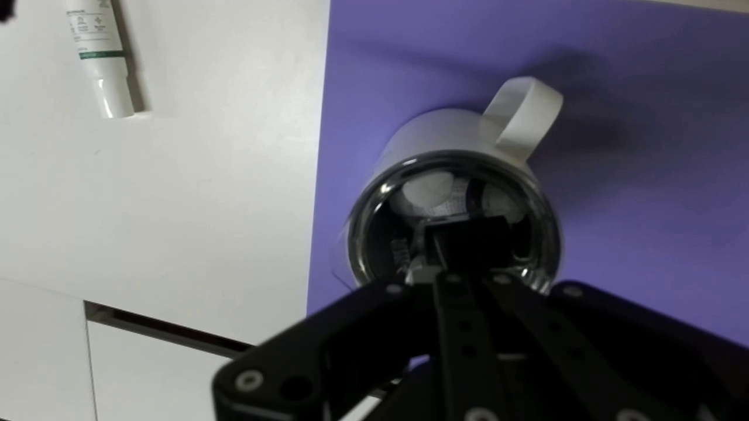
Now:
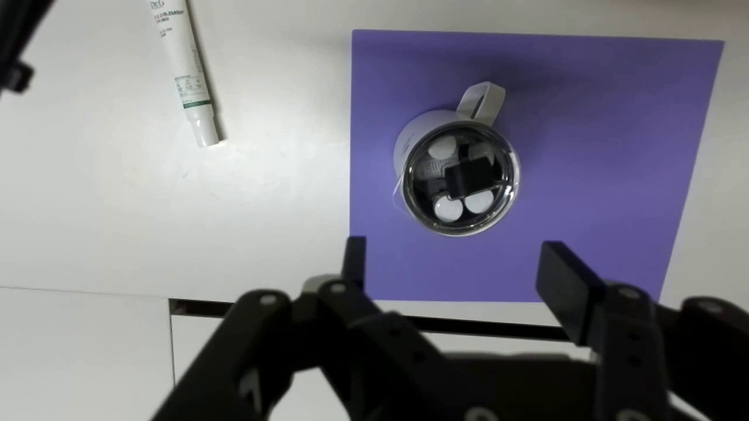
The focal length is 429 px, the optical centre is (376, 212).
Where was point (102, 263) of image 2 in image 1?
[3, 245]
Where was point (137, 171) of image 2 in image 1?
[37, 137]
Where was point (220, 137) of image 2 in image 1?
[138, 106]
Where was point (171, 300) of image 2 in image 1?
[86, 302]
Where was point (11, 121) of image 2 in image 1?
out of view
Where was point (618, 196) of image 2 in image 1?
[723, 280]
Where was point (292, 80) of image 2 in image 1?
[241, 36]
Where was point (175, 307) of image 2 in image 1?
[96, 310]
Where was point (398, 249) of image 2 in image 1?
hidden
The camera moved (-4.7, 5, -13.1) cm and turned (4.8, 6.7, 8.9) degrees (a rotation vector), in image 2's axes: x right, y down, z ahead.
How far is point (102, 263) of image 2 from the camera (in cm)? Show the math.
Match in image 1: (3, 245)
Lens distortion: small
With the camera's turn undone = (3, 245) rotated by (-4.8, -6.7, -8.9) degrees = (-89, 358)
Disparity in x = -89 − 102 = -191 px
Pixels from centre = -89 − 376 = -465 px
Depth = (focal length × move right − pixels from centre × move ahead) / disparity = (429 × (-4.7) − (-465) × (-13.1)) / (-191) = (-2016.3 − 6091.5) / (-191) = -8107.8 / (-191) = 42.4 cm
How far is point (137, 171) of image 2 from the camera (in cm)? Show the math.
Match in image 1: (37, 137)
Lens distortion: small
With the camera's turn undone = (37, 137) rotated by (-4.8, -6.7, -8.9) degrees = (-56, 230)
Disparity in x = -56 − 137 = -193 px
Pixels from centre = -56 − 376 = -432 px
Depth = (focal length × move right − pixels from centre × move ahead) / disparity = (429 × (-4.7) − (-432) × (-13.1)) / (-193) = (-2016.3 − 5659.2) / (-193) = -7675.5 / (-193) = 39.8 cm
